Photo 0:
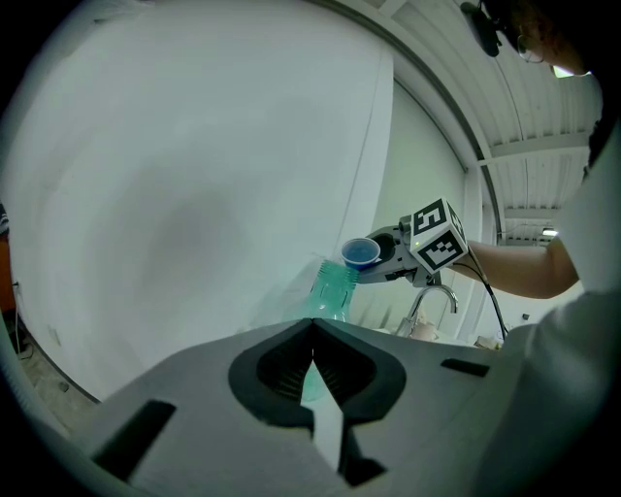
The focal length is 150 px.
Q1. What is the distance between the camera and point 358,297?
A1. 57.6 centimetres

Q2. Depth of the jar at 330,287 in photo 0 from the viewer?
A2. 20.9 centimetres

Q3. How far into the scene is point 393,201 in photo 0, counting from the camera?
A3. 62.8 centimetres

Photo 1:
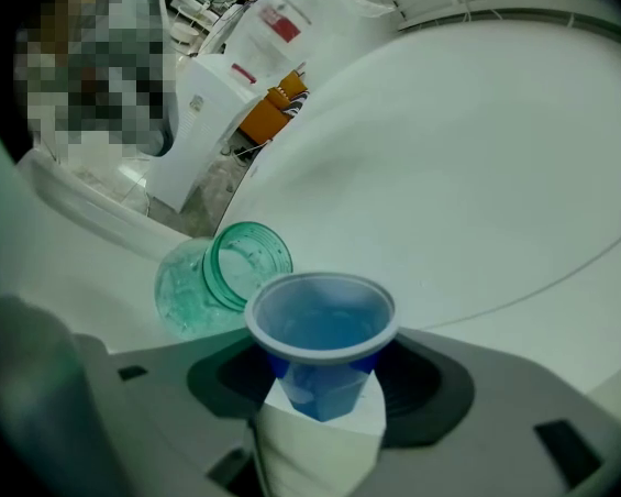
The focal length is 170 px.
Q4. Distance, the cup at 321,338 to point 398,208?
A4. 16.5 centimetres

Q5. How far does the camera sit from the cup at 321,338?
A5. 10.9 centimetres

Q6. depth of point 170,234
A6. 24.8 centimetres

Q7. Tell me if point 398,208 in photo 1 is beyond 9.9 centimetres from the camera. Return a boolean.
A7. true

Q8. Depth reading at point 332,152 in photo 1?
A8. 37.5 centimetres

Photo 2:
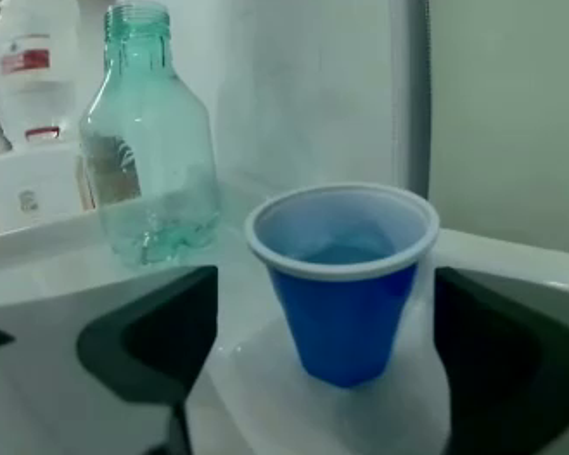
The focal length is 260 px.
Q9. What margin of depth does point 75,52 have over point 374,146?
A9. 223.4 centimetres

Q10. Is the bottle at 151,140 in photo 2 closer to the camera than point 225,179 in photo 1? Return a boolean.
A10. true

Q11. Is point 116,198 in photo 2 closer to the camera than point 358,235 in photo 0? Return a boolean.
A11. true

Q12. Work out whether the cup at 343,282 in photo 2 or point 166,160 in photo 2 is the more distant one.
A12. point 166,160 in photo 2

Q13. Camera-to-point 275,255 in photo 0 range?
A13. 29.8 centimetres

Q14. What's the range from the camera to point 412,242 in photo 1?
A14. 15.1 centimetres

